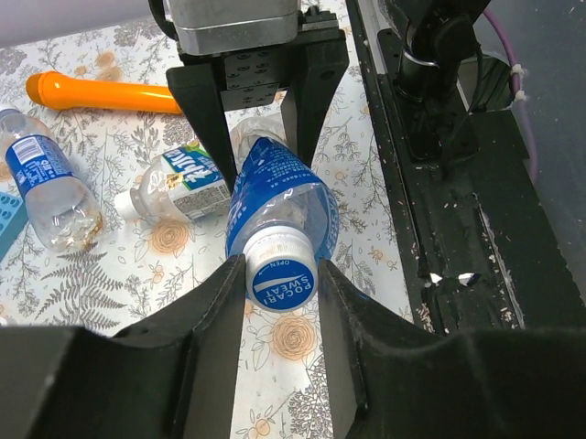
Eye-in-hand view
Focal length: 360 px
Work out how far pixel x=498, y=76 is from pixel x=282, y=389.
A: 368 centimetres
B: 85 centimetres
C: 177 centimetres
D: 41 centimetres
D
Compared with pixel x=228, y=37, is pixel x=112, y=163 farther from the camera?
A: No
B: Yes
B
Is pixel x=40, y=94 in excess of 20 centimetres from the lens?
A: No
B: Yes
B
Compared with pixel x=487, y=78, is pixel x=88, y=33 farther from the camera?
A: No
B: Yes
B
